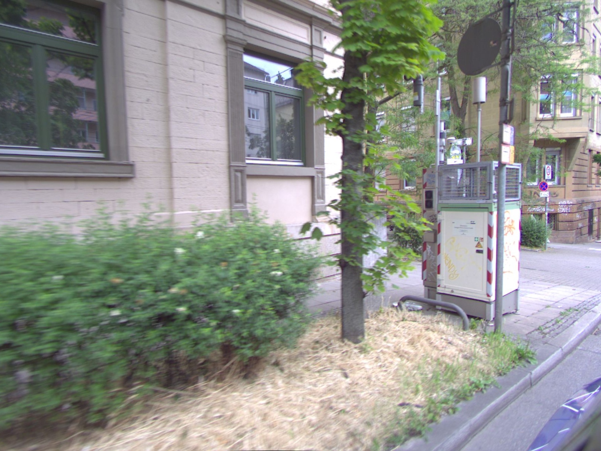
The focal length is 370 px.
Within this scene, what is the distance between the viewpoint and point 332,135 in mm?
3410

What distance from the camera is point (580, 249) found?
16.6 m

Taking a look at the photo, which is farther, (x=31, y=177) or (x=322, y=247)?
(x=31, y=177)

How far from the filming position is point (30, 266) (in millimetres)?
1527

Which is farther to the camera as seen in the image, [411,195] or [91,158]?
[91,158]

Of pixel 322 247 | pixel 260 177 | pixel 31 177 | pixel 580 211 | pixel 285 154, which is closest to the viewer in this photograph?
pixel 322 247

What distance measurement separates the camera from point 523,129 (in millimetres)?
20115

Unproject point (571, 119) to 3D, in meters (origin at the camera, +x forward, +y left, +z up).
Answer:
(19.31, -13.32, 5.03)

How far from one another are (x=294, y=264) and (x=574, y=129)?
19357 mm

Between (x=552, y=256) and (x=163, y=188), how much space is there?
14116 millimetres

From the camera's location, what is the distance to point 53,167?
4.05 metres

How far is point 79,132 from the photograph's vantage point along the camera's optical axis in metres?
4.63

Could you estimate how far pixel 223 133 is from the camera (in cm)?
561

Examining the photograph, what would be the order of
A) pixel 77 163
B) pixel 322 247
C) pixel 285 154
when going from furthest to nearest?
pixel 285 154
pixel 77 163
pixel 322 247

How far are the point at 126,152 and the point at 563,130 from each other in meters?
21.5

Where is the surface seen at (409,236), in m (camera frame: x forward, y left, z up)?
(3.29, -0.93, -0.09)

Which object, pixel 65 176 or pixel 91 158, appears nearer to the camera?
pixel 65 176

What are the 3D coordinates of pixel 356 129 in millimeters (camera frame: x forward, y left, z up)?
(3309, -485, 808)

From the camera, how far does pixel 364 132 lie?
334 centimetres

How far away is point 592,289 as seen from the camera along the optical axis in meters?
7.94

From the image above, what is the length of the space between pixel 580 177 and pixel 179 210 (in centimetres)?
2333

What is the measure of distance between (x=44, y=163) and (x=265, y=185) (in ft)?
10.6

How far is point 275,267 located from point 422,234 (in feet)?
11.7
